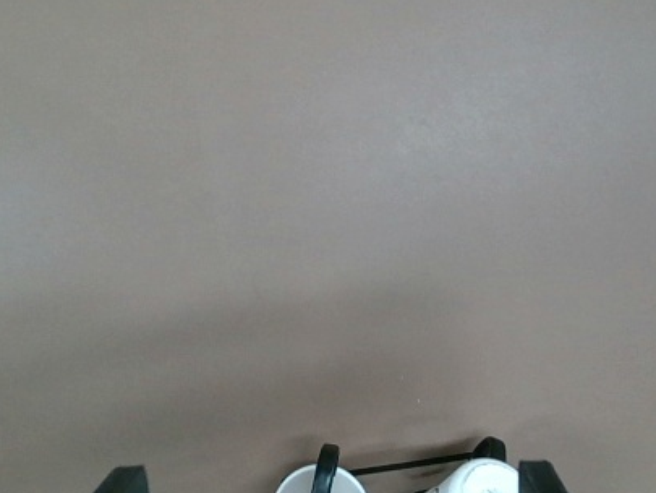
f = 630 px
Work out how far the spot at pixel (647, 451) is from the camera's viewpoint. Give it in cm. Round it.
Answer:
64
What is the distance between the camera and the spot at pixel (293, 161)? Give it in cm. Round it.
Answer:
64
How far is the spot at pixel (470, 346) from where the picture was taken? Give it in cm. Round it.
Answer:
65
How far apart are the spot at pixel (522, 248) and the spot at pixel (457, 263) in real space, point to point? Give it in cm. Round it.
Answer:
7
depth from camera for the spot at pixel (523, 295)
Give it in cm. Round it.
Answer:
64
